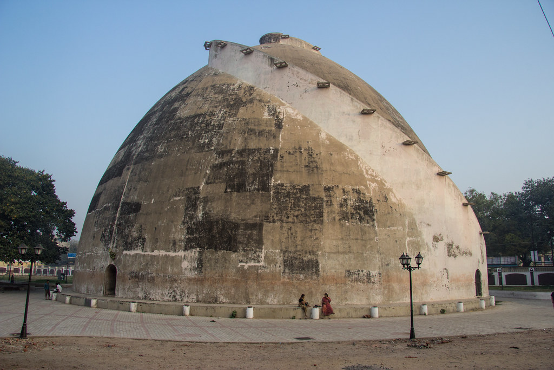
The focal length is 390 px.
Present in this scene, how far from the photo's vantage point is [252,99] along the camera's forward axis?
18.0m

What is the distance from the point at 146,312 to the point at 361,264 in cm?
830

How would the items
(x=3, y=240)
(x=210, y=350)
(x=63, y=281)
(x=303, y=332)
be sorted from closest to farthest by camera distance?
(x=210, y=350)
(x=303, y=332)
(x=3, y=240)
(x=63, y=281)

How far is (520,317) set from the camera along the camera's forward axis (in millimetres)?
15258

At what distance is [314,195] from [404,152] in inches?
193

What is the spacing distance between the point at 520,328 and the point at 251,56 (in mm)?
15851

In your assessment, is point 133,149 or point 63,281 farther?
point 63,281

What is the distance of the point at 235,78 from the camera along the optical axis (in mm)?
19500

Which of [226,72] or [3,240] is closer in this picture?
[226,72]

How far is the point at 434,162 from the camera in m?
17.6

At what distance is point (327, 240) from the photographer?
1466 centimetres

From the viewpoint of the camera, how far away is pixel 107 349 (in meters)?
8.87

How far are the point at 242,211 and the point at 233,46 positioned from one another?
992 centimetres

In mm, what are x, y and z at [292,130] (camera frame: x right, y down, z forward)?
(688, -2331, 16594)

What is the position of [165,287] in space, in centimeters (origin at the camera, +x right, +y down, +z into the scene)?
(-439, 403, 1520)

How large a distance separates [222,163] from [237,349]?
846 cm

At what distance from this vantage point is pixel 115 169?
65.0 ft

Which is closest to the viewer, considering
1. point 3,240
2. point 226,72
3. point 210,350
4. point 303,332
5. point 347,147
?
point 210,350

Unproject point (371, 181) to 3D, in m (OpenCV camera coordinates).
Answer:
(3.98, -0.16, 16.22)

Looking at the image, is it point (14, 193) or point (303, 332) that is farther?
point (14, 193)

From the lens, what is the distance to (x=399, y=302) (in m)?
15.1

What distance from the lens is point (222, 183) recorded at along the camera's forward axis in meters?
15.6

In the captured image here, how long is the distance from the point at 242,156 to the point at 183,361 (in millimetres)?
9374
